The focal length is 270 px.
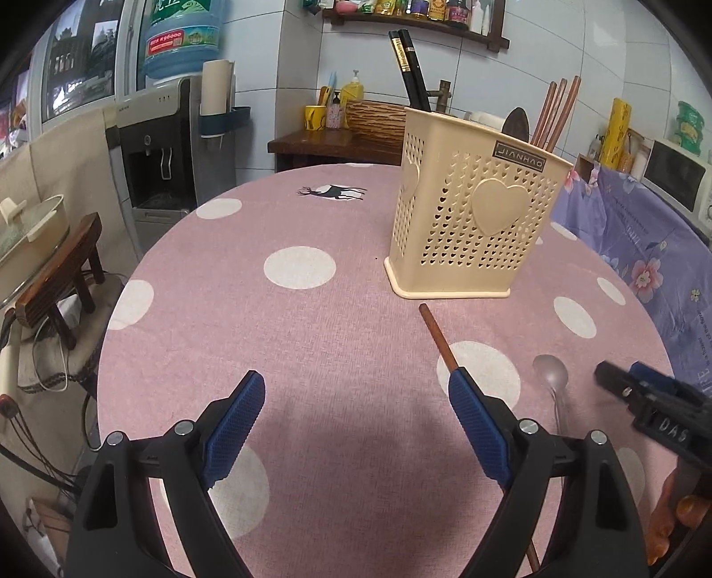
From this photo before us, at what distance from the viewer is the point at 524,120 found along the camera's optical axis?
0.18m

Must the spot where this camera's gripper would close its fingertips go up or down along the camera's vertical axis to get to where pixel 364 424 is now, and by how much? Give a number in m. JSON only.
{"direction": "down", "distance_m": 0.042}

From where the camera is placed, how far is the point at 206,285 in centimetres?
22.8

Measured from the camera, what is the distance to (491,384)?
7.09 inches

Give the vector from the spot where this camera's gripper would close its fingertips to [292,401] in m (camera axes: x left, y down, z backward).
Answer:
(0.040, 0.030, -0.029)

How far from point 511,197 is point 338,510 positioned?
240 millimetres

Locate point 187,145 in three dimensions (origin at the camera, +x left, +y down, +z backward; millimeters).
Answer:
(472, -427, -566)

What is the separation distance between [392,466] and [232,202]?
391mm

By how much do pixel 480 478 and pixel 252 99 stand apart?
1036 millimetres

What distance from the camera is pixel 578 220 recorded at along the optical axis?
2.045 ft

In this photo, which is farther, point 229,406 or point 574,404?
point 574,404

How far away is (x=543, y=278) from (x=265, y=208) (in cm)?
38.8

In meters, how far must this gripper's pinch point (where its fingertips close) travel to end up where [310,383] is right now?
0.05

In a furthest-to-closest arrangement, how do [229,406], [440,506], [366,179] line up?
1. [366,179]
2. [440,506]
3. [229,406]

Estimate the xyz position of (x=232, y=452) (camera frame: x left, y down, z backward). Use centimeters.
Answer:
(4.1, 5.2, -7.4)

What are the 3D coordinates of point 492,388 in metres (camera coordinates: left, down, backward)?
(-0.101, 0.067, -0.177)

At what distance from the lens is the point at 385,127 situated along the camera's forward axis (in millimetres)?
691

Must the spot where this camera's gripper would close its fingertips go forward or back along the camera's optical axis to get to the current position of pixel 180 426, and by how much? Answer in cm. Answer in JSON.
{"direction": "back", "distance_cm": 6.5}

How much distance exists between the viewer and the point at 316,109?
87.2 centimetres

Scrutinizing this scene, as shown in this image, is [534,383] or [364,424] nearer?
[364,424]

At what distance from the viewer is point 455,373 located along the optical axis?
108mm

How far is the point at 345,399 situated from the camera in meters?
0.17

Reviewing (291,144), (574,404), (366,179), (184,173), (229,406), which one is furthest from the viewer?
(291,144)

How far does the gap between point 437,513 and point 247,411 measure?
11.8 centimetres

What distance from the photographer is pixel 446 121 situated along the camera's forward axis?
5.37 inches

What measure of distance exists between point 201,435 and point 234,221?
31.1 cm
